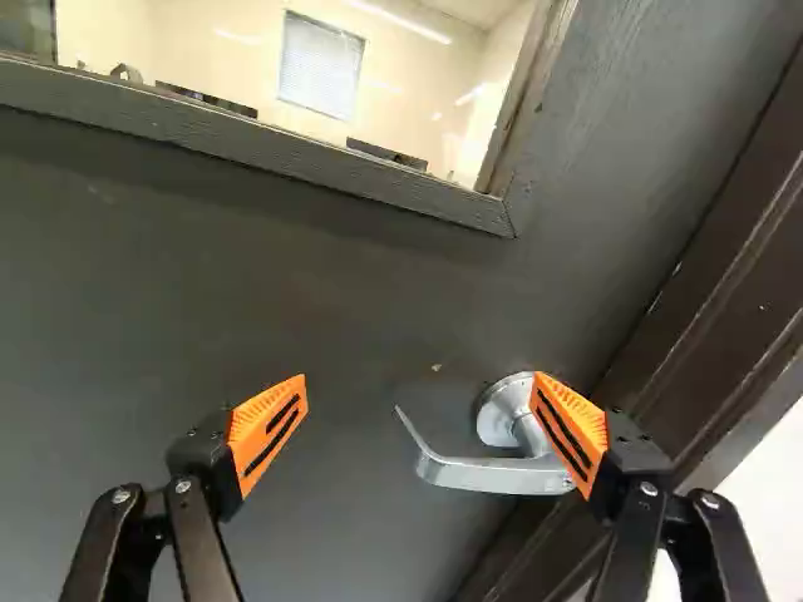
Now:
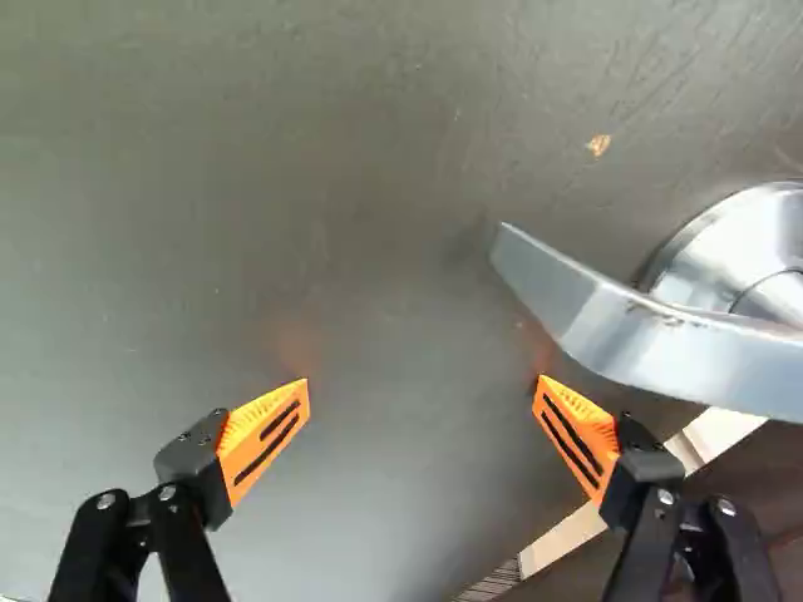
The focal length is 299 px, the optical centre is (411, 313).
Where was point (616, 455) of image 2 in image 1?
moved
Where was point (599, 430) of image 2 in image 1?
moved
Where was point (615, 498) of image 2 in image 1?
on the gripper
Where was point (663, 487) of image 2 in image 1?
on the gripper
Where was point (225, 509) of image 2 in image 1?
on the gripper
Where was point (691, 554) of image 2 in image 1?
on the gripper
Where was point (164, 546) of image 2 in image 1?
on the gripper
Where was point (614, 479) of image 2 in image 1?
on the gripper
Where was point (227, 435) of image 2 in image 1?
moved
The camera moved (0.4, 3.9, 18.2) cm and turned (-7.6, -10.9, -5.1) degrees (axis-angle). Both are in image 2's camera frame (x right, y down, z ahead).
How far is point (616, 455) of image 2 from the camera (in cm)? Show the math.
Same point in image 1: it moved, so can't triangulate
Depth by eye ≈ 11.3 cm
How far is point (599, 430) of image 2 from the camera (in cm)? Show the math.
Same point in image 1: it moved, so can't triangulate
Depth by eye ≈ 12.7 cm
